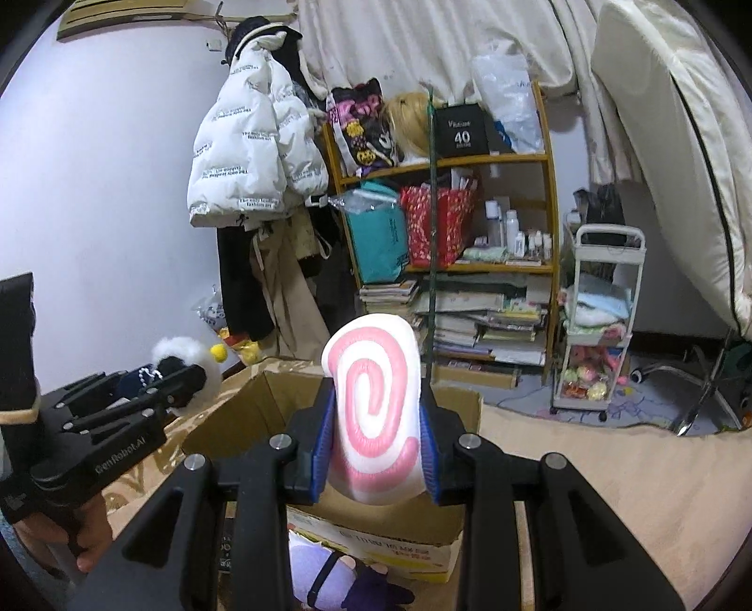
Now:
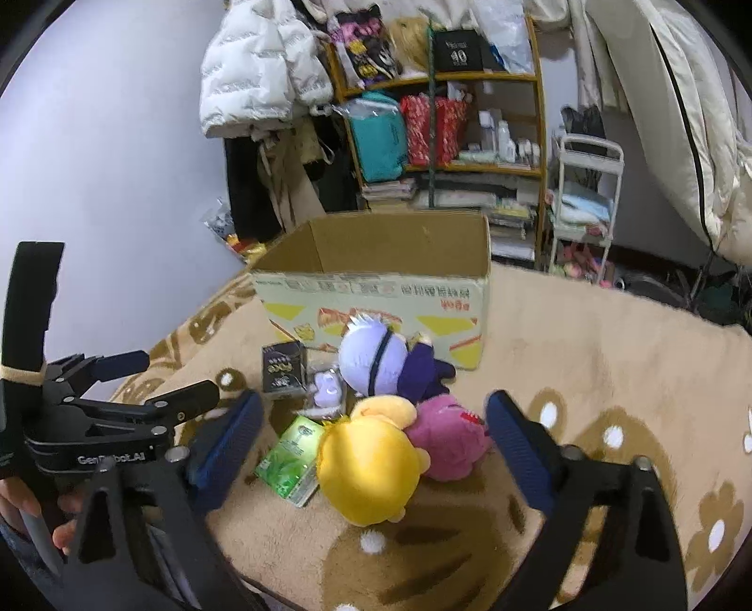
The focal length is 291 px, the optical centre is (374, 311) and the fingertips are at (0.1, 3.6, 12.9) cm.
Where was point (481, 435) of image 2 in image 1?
out of view
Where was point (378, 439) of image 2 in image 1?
out of view
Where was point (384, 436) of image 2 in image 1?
out of view
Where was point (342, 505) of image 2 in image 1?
out of view
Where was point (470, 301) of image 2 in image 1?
[430, 556]
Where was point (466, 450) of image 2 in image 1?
out of view
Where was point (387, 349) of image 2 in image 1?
[330, 574]
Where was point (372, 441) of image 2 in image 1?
out of view
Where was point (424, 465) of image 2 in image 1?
out of view
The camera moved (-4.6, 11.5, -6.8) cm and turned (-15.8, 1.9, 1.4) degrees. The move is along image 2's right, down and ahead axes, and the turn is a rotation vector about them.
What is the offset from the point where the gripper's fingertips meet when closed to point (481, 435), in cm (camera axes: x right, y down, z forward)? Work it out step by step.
Same point in image 1: out of view, so can't triangulate
Estimated depth ≈ 19.8 cm
Right of the camera ≈ 8.2 cm
Down from the camera ≈ 9.5 cm
From the fingertips = (right, down, depth) − fingertips = (8.2, 9.5, 19.8) − (0.1, 3.6, 12.9) = (8.1, 5.9, 6.9) cm
Between the fingers? no
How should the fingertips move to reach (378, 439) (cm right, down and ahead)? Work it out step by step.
Same point in image 1: out of view, so can't triangulate
Estimated depth ≈ 17.2 cm
Right of the camera ≈ 0.2 cm
Down from the camera ≈ 8.1 cm
From the fingertips = (right, down, depth) − fingertips = (0.2, 8.1, 17.2) − (0.1, 3.6, 12.9) = (0.1, 4.5, 4.3) cm
Between the fingers? no
